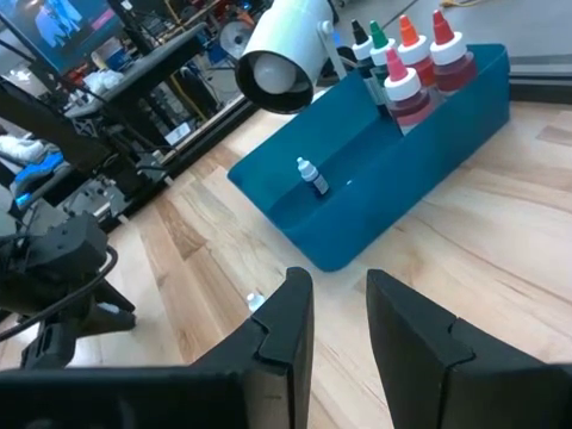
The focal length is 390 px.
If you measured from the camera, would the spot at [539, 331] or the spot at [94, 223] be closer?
The spot at [539, 331].
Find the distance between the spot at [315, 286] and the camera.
33.8 cm.
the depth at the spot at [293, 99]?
54.4 cm.
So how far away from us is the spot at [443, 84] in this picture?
32.9 cm.
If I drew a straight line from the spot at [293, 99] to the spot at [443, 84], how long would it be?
25.4 cm.
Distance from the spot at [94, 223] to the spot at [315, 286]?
21.8 cm.
